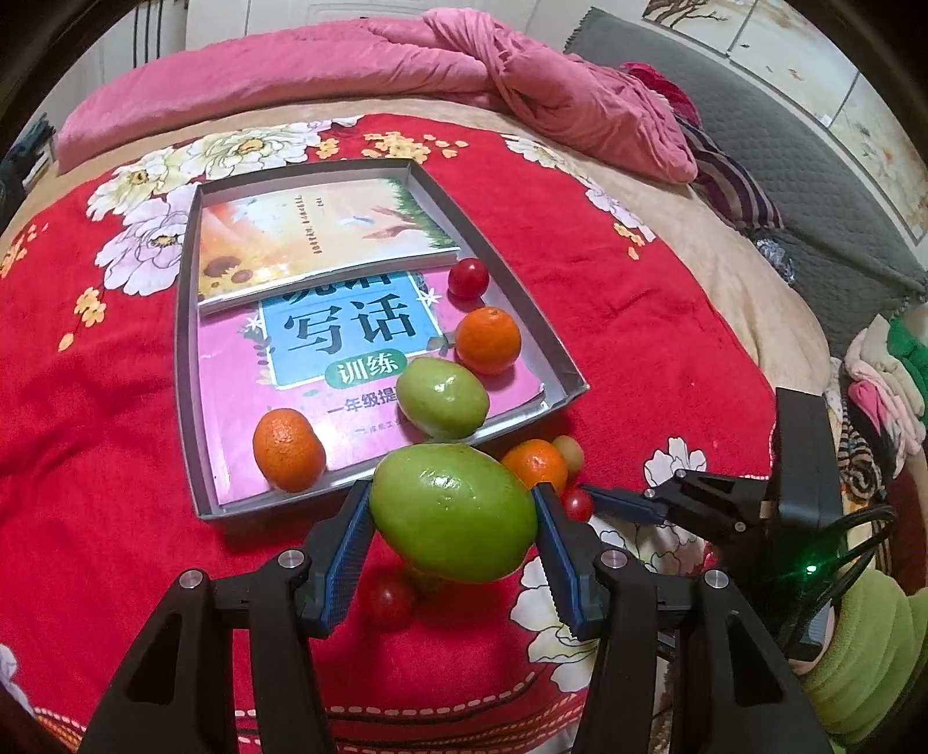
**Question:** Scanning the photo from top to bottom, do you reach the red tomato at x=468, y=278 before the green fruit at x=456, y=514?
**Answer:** yes

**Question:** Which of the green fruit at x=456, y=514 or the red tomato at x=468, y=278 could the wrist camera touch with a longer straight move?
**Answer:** the red tomato

